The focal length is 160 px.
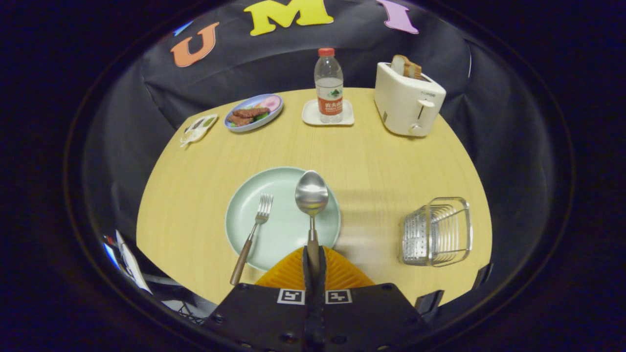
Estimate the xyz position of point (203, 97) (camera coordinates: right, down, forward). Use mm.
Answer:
(-603, -495, 547)

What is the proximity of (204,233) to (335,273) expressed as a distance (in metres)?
0.31

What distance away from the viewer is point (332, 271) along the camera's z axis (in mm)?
92

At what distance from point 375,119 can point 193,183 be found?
1.788 ft

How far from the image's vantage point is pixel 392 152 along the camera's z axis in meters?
0.33

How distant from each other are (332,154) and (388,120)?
0.567 feet

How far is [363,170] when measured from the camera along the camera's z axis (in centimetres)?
30.6

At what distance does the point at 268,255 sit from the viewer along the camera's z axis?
0.22 meters

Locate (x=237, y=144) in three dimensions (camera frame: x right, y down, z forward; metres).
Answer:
(-0.222, -0.107, 0.388)

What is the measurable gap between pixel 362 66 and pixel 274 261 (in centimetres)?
79.3

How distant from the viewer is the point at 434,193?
258 millimetres

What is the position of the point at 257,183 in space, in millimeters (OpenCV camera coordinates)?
(-117, 10, 290)

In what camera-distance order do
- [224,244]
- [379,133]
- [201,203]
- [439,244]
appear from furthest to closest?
1. [379,133]
2. [201,203]
3. [224,244]
4. [439,244]

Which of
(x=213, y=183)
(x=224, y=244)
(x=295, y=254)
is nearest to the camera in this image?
(x=295, y=254)

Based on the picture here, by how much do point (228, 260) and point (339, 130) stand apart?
41.8 cm

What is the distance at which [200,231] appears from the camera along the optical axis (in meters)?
0.25

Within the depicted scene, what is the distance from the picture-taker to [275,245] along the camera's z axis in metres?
0.23

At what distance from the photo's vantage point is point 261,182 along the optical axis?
29.3 cm

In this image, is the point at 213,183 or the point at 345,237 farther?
the point at 213,183

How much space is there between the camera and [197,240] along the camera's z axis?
0.793 ft

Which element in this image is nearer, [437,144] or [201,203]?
[201,203]

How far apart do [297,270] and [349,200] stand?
19.5 cm
